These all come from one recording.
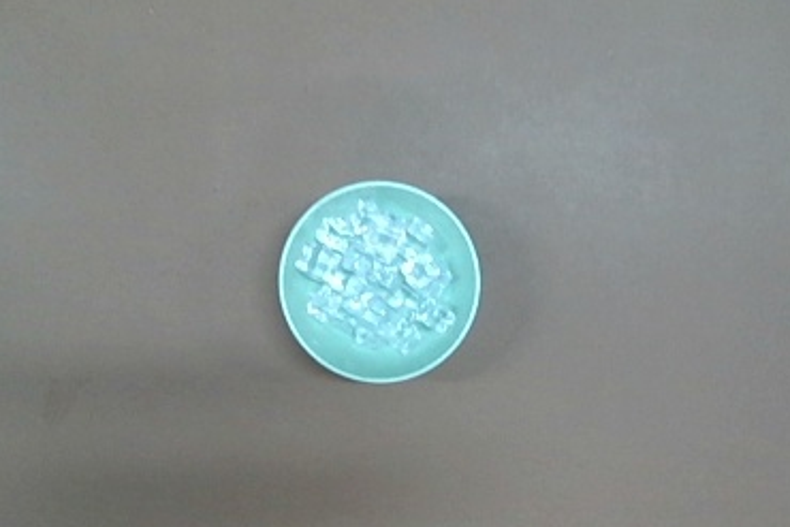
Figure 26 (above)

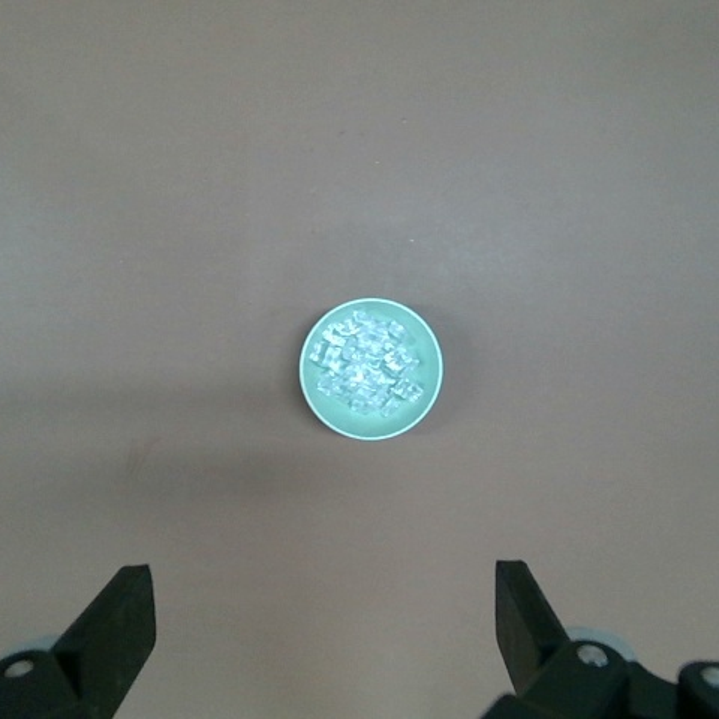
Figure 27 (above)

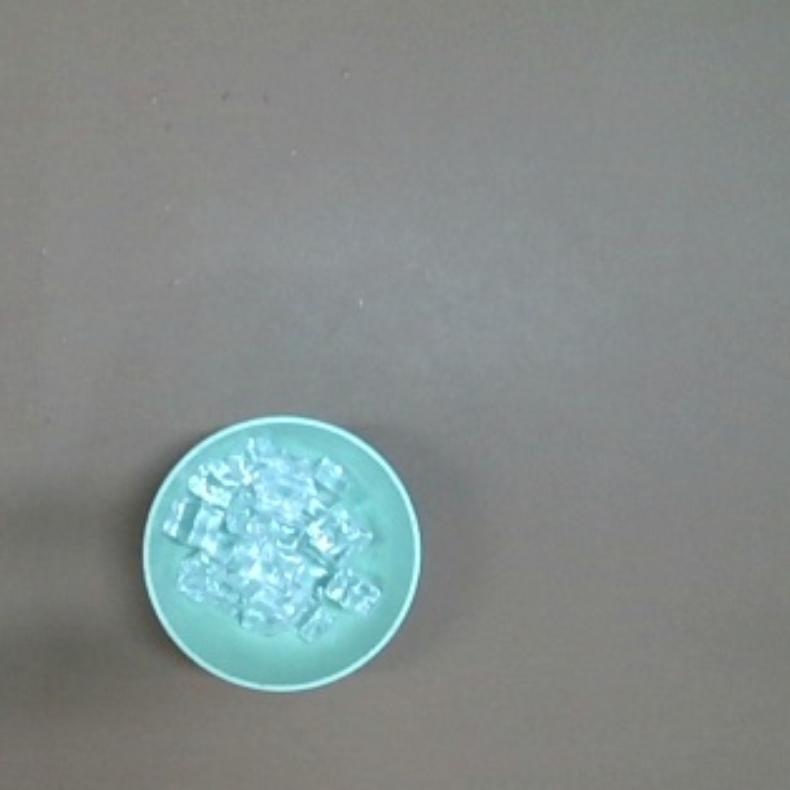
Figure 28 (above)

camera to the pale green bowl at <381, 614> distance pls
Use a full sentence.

The pale green bowl at <381, 614> appears at a camera distance of 48.9 centimeters.

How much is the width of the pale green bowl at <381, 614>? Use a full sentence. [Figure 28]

The real-world width of the pale green bowl at <381, 614> is close to 13.6 centimeters.

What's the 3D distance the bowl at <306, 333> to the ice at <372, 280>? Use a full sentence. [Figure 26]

The direct distance between the bowl at <306, 333> and the ice at <372, 280> works out to 5.9 centimeters.

